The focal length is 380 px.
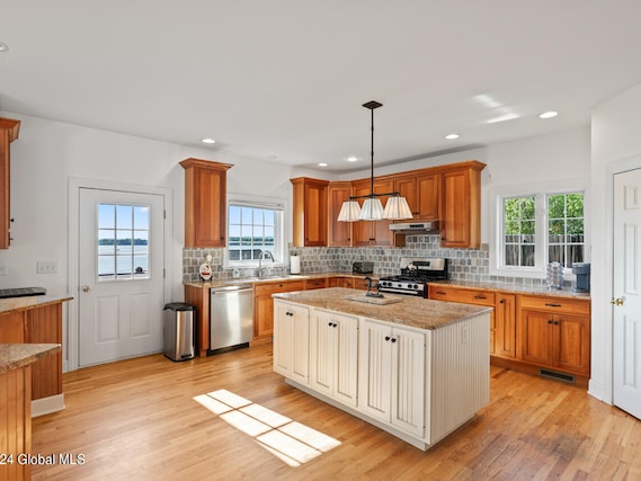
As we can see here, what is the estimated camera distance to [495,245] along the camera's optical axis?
15.3 feet

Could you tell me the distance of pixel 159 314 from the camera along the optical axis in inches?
186

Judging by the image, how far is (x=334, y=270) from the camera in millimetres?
6668

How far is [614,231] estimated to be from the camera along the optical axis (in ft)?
10.3

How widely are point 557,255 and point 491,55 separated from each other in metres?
2.75

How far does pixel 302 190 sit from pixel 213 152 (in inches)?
56.2

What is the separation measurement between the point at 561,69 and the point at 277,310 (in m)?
2.98

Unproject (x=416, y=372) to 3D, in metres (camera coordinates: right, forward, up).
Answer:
(0.63, 2.47, -0.86)

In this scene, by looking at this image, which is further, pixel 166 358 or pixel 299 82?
pixel 166 358

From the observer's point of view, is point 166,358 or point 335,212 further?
point 335,212

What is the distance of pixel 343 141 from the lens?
464 cm

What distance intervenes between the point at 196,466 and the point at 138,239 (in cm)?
294

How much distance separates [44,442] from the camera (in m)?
2.65

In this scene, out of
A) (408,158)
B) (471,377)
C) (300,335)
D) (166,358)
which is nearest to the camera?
(471,377)

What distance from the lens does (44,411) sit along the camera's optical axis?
10.1 feet

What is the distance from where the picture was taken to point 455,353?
8.50 ft

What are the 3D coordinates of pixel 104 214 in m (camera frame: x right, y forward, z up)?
(-2.40, 4.32, 0.29)

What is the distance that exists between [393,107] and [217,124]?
6.00 ft

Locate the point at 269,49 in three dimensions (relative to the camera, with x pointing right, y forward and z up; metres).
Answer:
(-0.32, 2.44, 1.22)

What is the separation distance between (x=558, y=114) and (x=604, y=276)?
1.55m

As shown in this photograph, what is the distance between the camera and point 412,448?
251 centimetres

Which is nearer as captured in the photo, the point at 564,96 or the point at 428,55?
the point at 428,55

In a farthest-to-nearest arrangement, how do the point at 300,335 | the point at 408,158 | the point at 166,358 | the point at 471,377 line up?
the point at 408,158 → the point at 166,358 → the point at 300,335 → the point at 471,377
